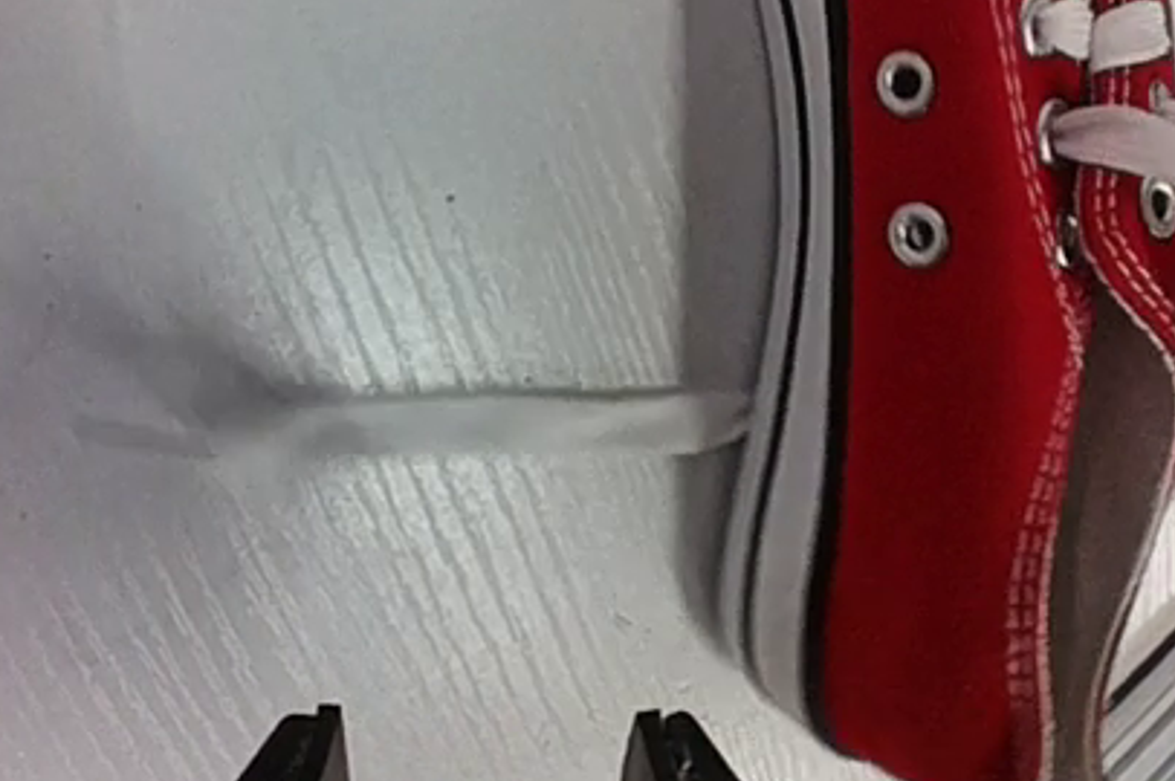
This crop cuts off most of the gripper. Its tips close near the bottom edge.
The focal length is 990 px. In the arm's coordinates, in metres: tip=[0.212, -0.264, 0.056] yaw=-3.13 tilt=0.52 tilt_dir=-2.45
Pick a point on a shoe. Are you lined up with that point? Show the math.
Shoe: at (976, 415)
Going straight down, the gripper lands at: (352, 547)
Error right in the image ~ 0.074 m
Error up in the image ~ 0.024 m
Image right, in the arm's axes = (cos(yaw), sin(yaw)) = (cos(-3.13), sin(-3.13)) = (-1.000, -0.012)
Image up, in the arm's axes = (-sin(yaw), cos(yaw)) = (0.012, -1.000)
Move = error right * image right + error up * image up = 0.074 * (-1.000, -0.012) + 0.024 * (0.012, -1.000) = (-0.074, -0.025) m
Goal = tip + move = (0.212, -0.264) + (-0.074, -0.025) = (0.138, -0.289) m
Distance to move = sqrt((-0.074)**2 + (-0.025)**2) = 0.078 m
Lined up (within 0.02 m)? 0.078 >= 0.02, so no
